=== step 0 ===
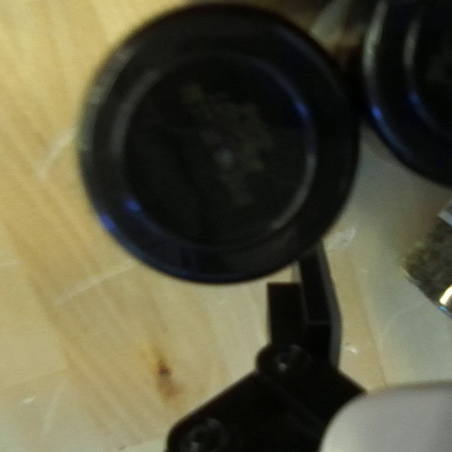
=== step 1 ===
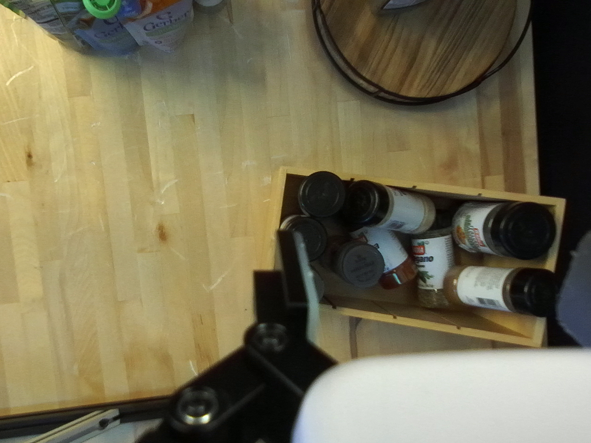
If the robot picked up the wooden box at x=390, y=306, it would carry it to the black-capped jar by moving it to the right in the frame.
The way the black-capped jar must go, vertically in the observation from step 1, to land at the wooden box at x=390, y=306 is down.
